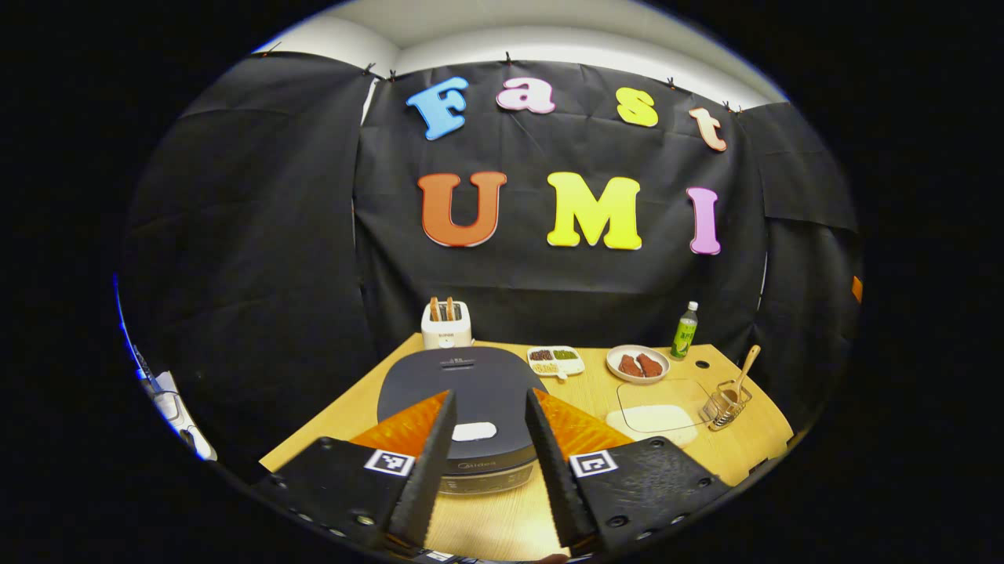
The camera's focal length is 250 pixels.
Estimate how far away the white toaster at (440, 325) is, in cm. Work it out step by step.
Actual size ≈ 12.6 cm
Edge pixels: (421, 327), (471, 322)
Size in the image = √((471 - 421)² + (327 - 322)²) = 50 px
Distance = focal length · actual size / size in the image = 250 · 12.6 / 50 = 63.0 cm
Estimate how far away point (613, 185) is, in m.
0.801
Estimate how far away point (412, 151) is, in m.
0.829
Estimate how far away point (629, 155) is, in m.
0.757
